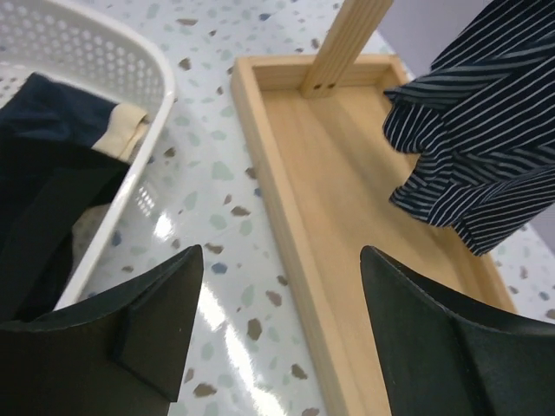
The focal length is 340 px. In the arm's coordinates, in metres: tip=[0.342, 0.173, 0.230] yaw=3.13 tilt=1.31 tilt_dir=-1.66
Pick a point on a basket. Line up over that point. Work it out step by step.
Basket: at (61, 39)
Going straight down, the gripper lands at: (218, 317)
Error right in the image ~ -0.186 m
Error up in the image ~ 0.252 m
Image right, in the arm's axes = (cos(yaw), sin(yaw)) = (cos(3.13), sin(3.13)) = (-1.000, 0.012)
Image up, in the arm's axes = (-sin(yaw), cos(yaw)) = (-0.012, -1.000)
Move = error right * image right + error up * image up = -0.186 * (-1.000, 0.012) + 0.252 * (-0.012, -1.000) = (0.183, -0.254) m
Target = tip + move = (0.342, 0.173) + (0.183, -0.254) = (0.525, -0.081) m
Length of the move = sqrt(0.183**2 + (-0.254)**2) = 0.313 m
Lined up before moving (within 0.02 m)? 0.313 >= 0.02, so no
